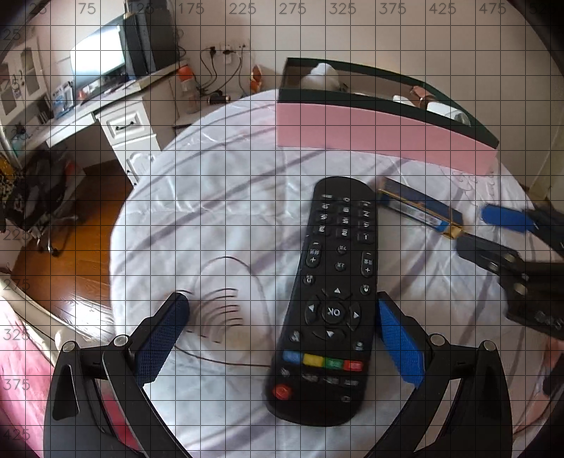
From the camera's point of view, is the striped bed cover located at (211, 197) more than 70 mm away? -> Yes
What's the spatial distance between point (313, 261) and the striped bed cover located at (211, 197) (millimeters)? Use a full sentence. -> In the real scene, point (313, 261) and the striped bed cover located at (211, 197) are separated by 89 mm, point to point.
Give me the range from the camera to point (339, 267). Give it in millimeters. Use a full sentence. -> Point (339, 267) has a depth from the camera of 105 mm.
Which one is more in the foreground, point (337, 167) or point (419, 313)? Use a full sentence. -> Comparing point (337, 167) with point (419, 313), the nearer to the camera is point (419, 313).
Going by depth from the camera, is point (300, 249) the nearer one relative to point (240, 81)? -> Yes
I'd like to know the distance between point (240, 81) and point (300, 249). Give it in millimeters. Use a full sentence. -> Point (240, 81) and point (300, 249) are 1270 mm apart.
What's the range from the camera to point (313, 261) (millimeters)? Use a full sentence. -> The distance between the camera and point (313, 261) comes out to 107 mm.
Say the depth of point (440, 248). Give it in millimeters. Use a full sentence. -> In this image, the depth of point (440, 248) is roughly 122 mm.
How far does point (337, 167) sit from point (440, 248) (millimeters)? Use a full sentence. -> The Euclidean distance from point (440, 248) to point (337, 167) measures 107 mm.
